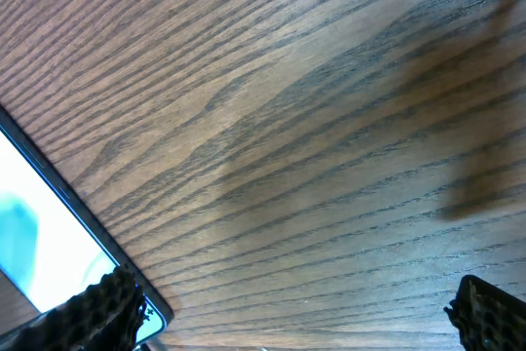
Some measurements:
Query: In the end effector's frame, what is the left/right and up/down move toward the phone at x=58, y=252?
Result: It's 14.5 cm left and 4.7 cm down.
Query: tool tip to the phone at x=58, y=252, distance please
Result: Estimated at 17.0 cm.
